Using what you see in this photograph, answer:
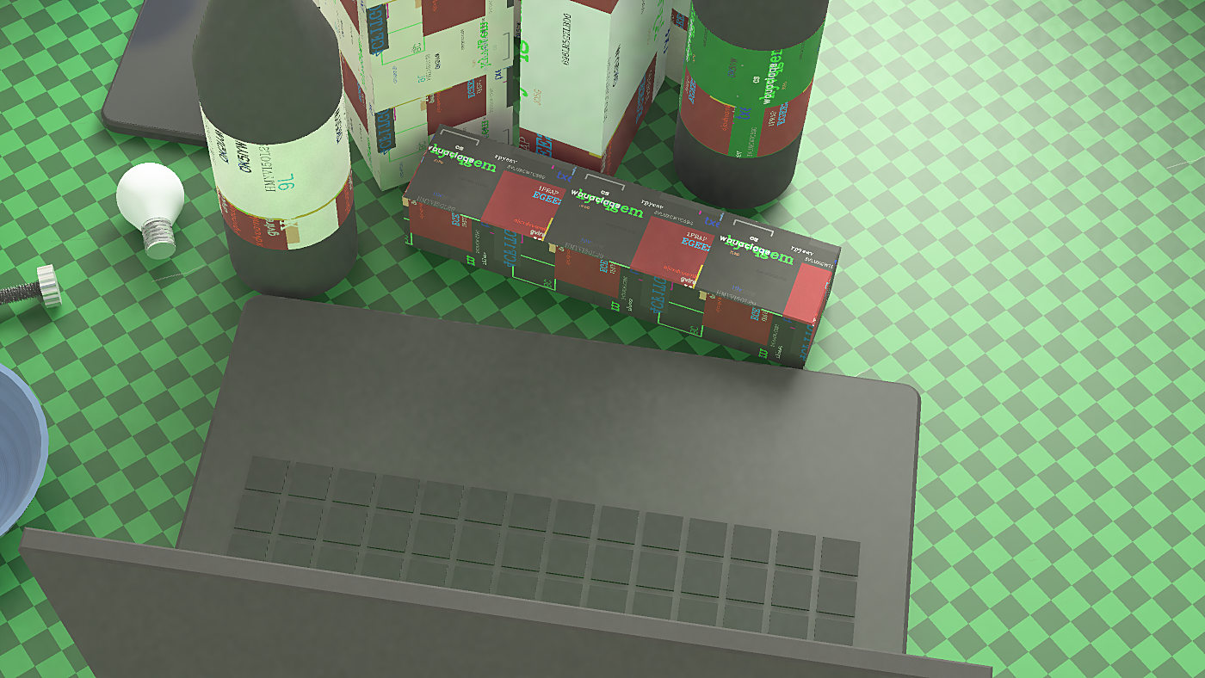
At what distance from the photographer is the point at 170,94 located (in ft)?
3.209

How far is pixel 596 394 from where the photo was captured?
0.892 meters

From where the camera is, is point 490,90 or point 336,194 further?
point 490,90

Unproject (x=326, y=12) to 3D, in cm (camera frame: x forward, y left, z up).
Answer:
(92.9, 12.7, 15.1)

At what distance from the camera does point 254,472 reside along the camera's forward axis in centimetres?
86.2

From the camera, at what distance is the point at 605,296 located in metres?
0.922

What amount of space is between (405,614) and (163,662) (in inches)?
5.07

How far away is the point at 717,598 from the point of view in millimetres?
841

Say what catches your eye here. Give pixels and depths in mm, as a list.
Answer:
- box (620, 245): 903 mm

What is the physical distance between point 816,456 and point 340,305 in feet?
0.751

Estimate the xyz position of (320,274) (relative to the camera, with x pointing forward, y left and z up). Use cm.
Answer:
(91.6, 12.8, 3.0)

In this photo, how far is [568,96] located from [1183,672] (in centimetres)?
36.4

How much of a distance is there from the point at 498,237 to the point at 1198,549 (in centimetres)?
33.8

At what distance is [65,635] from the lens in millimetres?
832

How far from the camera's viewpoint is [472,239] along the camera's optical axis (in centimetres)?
92.2

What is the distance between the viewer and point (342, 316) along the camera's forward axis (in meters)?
0.908

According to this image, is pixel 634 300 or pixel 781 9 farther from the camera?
pixel 634 300
